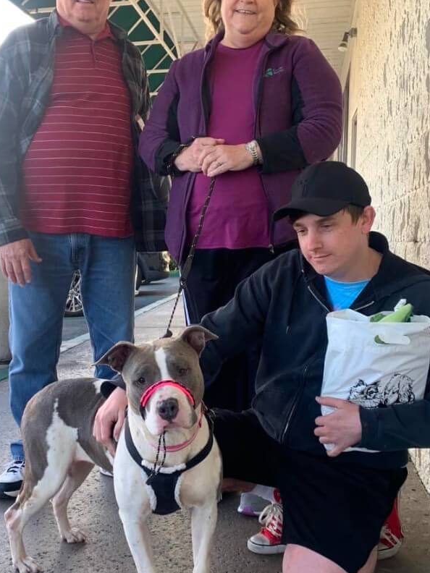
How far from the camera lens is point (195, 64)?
3.07 metres

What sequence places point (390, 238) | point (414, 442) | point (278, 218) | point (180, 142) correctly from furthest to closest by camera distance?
point (390, 238) → point (180, 142) → point (278, 218) → point (414, 442)

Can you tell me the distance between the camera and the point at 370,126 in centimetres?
675

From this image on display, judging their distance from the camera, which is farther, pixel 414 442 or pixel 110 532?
pixel 110 532

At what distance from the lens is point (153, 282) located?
628 inches

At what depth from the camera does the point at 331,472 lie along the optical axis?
251 cm

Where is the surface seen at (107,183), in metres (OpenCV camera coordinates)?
(-0.59, -0.57, 3.40)

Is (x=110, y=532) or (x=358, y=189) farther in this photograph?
(x=110, y=532)

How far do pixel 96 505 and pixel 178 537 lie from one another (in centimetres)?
57

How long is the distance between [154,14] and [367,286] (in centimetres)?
1060

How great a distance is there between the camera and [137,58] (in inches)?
142

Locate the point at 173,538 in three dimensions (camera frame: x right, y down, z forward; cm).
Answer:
(-20, 122, 295)

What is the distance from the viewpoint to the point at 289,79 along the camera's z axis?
297 centimetres

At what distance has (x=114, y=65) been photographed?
3465 millimetres

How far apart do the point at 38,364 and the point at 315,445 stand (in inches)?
64.7

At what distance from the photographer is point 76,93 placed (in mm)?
3328

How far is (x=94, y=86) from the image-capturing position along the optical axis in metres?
3.36

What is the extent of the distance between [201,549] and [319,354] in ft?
2.94

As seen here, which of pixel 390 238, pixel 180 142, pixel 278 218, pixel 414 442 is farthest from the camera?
pixel 390 238

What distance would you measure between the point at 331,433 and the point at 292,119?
61.4 inches

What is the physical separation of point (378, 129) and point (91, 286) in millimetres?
3611

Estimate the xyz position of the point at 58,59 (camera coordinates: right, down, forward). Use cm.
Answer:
(-83, -121, 332)

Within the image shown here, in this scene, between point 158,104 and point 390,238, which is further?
point 390,238
